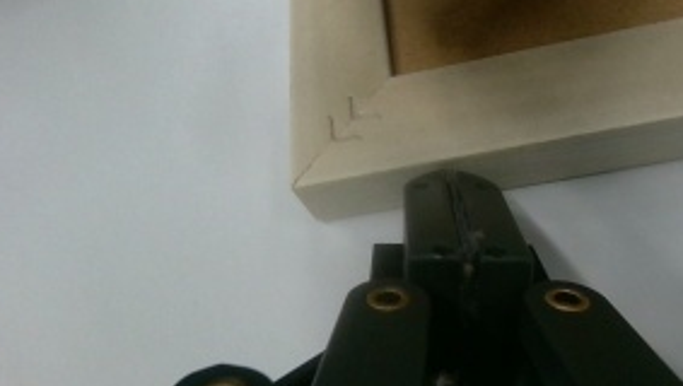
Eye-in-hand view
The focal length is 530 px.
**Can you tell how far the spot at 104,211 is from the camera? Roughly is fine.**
7 in.

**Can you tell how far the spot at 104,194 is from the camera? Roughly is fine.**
7 in.

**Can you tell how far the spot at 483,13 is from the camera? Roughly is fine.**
6 in.

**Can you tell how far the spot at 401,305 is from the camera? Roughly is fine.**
3 in.

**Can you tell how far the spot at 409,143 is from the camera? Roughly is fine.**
4 in.

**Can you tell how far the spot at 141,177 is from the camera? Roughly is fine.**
7 in.

